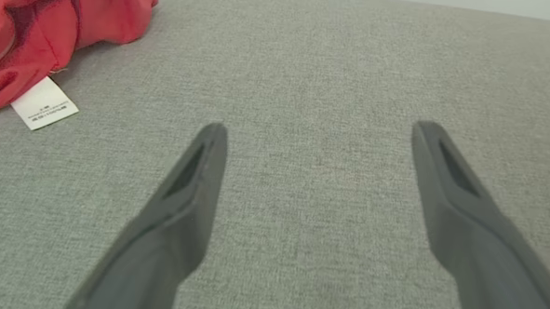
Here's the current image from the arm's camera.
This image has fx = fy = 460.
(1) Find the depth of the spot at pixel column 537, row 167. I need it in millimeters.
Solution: 242mm
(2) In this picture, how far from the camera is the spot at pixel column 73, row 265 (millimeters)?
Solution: 200mm
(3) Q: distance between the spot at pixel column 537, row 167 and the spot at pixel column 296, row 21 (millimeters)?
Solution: 214mm
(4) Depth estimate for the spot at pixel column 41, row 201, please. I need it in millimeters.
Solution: 222mm
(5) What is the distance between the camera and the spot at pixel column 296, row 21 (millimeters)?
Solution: 365mm
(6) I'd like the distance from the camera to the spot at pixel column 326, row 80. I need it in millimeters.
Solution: 295mm
